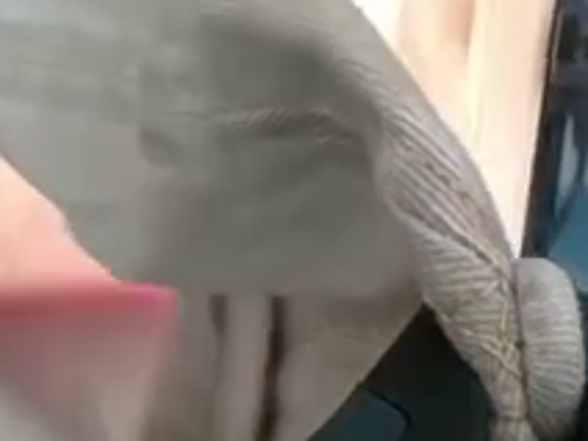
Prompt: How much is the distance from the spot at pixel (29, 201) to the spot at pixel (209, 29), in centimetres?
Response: Estimated: 30.7 cm.

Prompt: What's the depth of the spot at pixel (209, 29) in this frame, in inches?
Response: 5.4 in, roughly.

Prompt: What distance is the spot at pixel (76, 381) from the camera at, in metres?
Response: 0.355 m, roughly.

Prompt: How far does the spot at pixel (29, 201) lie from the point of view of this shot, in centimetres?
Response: It's about 42.4 cm away.

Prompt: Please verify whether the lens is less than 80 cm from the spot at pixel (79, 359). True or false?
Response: true

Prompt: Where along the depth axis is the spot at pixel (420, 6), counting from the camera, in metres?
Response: It's 0.497 m away.

